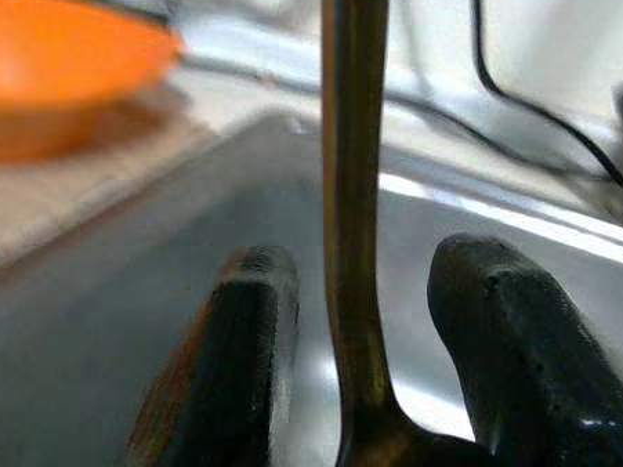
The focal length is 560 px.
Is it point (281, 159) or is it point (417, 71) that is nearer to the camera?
point (281, 159)

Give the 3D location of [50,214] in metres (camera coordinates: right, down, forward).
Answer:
(-0.121, -0.009, 0.260)

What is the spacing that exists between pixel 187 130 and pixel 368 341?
30.4 centimetres

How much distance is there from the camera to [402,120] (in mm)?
430

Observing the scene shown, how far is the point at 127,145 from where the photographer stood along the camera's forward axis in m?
0.329

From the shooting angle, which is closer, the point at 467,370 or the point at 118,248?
the point at 467,370

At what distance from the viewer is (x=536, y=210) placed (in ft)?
1.140

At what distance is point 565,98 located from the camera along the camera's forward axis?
0.399 meters

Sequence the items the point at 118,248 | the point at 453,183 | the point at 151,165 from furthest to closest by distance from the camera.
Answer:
the point at 453,183, the point at 151,165, the point at 118,248

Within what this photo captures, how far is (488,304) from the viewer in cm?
7.4

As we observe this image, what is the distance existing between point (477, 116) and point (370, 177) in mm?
375

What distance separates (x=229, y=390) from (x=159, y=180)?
26.0 centimetres

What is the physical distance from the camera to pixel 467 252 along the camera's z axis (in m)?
0.086

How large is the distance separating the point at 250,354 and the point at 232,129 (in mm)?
327

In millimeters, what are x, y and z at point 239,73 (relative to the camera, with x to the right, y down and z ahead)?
(-59, -132, 455)

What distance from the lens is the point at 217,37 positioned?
0.471 meters

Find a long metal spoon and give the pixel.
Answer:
(352, 169)

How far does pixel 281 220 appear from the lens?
0.353 m
